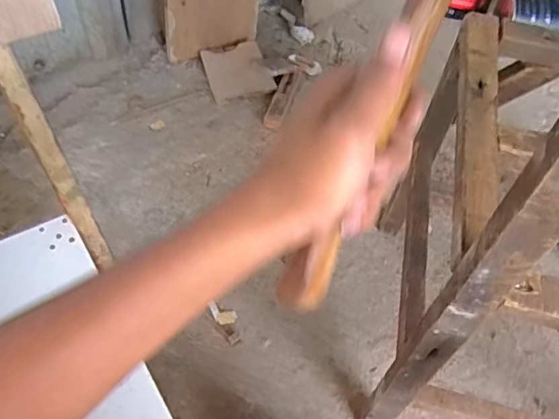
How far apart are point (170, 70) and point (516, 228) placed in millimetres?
792

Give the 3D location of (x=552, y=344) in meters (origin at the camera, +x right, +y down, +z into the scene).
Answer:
(0.377, 0.186, 0.733)

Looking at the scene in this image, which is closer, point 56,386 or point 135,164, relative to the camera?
point 56,386

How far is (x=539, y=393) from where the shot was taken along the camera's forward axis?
69.6cm

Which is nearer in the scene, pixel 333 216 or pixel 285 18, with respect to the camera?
pixel 333 216

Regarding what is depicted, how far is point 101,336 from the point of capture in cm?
24.7

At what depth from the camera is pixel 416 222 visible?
1.865 feet

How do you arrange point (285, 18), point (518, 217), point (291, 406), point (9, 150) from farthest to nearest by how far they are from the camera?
point (285, 18) > point (9, 150) > point (291, 406) > point (518, 217)

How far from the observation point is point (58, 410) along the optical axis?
0.253 m

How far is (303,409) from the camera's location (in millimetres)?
654

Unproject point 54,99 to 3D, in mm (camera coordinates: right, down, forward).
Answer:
(-374, -183, 881)

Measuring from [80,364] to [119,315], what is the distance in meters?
0.029

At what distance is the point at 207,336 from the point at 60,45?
0.567 m

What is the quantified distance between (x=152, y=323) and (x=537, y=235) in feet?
0.673

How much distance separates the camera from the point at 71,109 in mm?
882

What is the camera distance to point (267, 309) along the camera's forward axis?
0.723 metres

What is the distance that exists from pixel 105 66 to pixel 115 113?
0.100 meters

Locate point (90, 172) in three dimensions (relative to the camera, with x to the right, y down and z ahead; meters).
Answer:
(-0.293, -0.057, 0.820)

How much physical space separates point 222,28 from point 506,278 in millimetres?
780

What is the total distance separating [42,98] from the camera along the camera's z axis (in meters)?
0.869

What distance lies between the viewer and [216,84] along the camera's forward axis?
938 millimetres

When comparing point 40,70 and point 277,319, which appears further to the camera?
point 40,70

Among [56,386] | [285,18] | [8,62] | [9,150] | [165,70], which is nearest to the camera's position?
[56,386]
